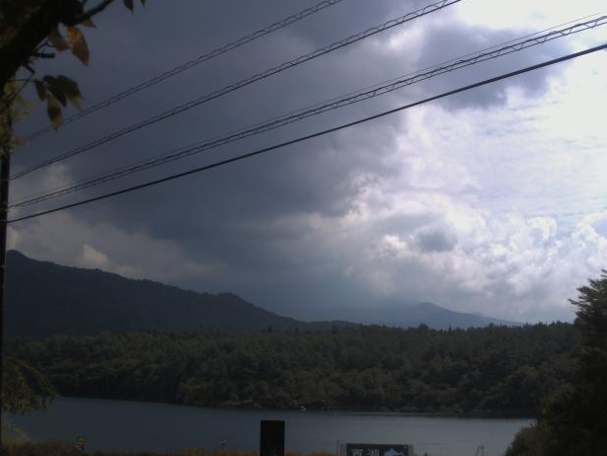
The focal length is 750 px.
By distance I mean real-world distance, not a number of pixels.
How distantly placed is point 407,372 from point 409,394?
2923 mm

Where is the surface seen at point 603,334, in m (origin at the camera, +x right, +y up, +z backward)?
(9.26, -3.27, -23.24)

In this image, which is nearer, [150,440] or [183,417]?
[150,440]

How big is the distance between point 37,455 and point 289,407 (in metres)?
51.5

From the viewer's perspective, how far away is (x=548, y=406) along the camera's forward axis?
22182 mm

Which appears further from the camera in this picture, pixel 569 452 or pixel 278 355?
pixel 278 355

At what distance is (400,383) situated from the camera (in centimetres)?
7704

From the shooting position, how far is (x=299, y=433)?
166ft

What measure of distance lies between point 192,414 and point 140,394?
12.5 metres

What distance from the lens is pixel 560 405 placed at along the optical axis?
2146 cm

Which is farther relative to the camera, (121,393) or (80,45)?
(121,393)

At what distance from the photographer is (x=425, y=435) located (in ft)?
161

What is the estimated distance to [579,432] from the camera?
827 inches

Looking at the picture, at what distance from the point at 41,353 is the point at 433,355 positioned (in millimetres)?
37576

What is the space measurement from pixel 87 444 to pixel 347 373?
4362 cm

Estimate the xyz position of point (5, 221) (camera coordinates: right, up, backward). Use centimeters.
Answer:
(-769, 17, -1933)

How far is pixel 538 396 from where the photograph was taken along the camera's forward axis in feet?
195

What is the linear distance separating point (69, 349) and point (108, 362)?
4.66m

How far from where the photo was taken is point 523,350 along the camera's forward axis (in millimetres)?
65143

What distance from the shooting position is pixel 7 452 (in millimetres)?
22325

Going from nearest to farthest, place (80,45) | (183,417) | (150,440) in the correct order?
(80,45), (150,440), (183,417)

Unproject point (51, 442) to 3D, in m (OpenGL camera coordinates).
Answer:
(-8.28, -7.06, -24.69)

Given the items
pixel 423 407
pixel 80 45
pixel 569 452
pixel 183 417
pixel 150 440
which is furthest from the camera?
pixel 423 407
